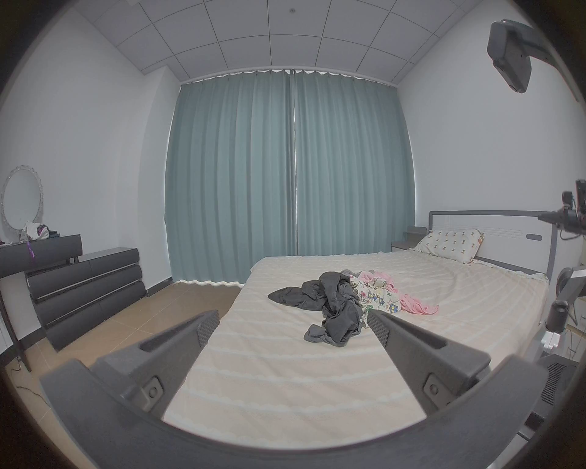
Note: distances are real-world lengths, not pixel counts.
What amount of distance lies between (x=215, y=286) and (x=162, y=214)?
113.4cm

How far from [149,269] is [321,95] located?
3015mm

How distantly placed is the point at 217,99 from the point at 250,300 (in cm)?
240.8

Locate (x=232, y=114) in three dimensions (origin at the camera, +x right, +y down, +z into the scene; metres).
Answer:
(-0.743, -1.486, 1.606)

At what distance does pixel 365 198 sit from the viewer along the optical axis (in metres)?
1.778

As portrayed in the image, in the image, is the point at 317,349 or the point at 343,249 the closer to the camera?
the point at 317,349

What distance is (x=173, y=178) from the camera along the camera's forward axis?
1643mm

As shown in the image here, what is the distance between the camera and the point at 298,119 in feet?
5.413

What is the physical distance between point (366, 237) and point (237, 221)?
1536mm

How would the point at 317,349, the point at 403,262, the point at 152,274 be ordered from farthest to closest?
1. the point at 152,274
2. the point at 403,262
3. the point at 317,349

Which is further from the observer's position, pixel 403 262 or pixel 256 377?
pixel 403 262

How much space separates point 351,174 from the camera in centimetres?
174.1

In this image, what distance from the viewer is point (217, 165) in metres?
1.664

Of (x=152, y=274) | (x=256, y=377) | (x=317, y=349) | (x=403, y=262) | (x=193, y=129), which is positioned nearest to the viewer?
(x=256, y=377)

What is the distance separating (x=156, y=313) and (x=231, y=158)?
1810mm

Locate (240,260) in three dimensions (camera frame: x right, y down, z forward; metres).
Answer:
(-0.602, 0.306, 1.787)

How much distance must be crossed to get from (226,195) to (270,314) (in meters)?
1.528

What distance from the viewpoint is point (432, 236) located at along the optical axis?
4.461 feet

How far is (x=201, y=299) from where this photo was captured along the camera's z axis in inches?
56.81

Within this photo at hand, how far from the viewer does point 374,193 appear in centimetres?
177.8

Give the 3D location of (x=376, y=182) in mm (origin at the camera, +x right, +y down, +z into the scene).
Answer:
(1056, -642, 1769)

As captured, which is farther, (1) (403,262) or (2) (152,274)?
(2) (152,274)

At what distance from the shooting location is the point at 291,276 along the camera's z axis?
975mm
